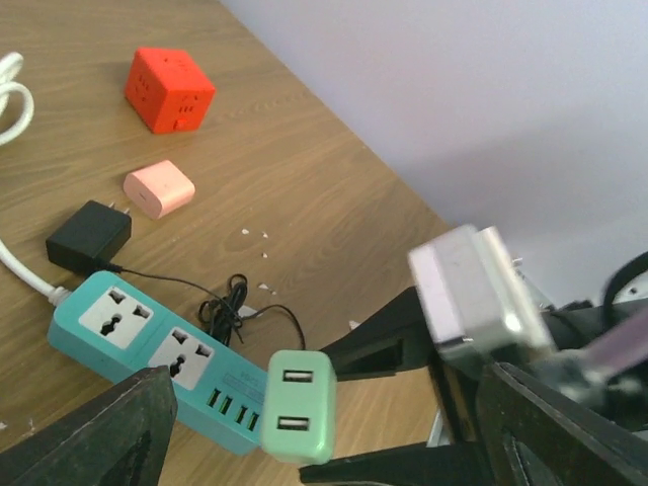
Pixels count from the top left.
Along the gripper's pointing direction, the teal power strip located at 108,326 lies ahead of the fingertips by 0.136 metres.
The left-right offset of the small black adapter located at 95,232 with respect to the end effector is 0.163 metres to the left.
The TCP must translate sideways to align with the pink adapter located at 158,187, by 0.141 metres to the left.
With respect to the fingers, the mint-green USB charger is located on the left.
Relative to the jaws, the side-to-side position of the teal power strip located at 108,326 is 0.138 metres to the left.
The approach-axis offset between the TCP and the mint-green USB charger is 0.039 metres.
